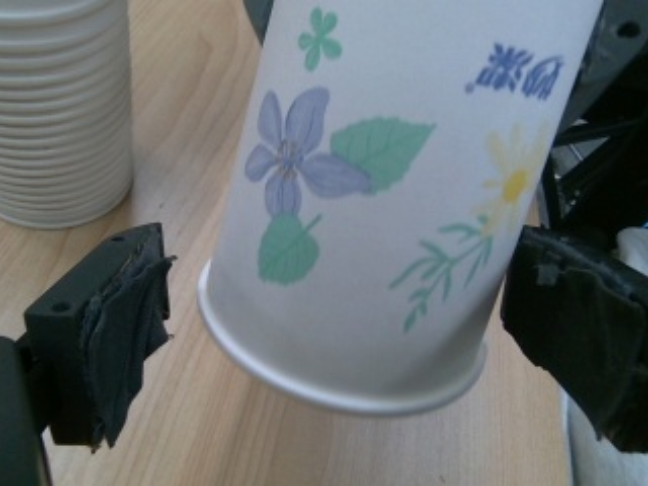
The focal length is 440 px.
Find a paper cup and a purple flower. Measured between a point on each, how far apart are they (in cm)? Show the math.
Paper cup: pixel (412, 90), depth: about 6.7 cm
Purple flower: pixel (284, 156), depth: about 7.7 cm
Gap in the image plane: about 2.1 cm
Depth gap = 7.7 - 6.7 = 1.0 cm
Distance = sqrt(gap in the image plane^2 + depth gap^2) = sqrt(2.1^2 + 1.0^2) = 2.3 cm
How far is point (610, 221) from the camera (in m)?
0.414
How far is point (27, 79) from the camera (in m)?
0.133
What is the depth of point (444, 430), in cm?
19.6
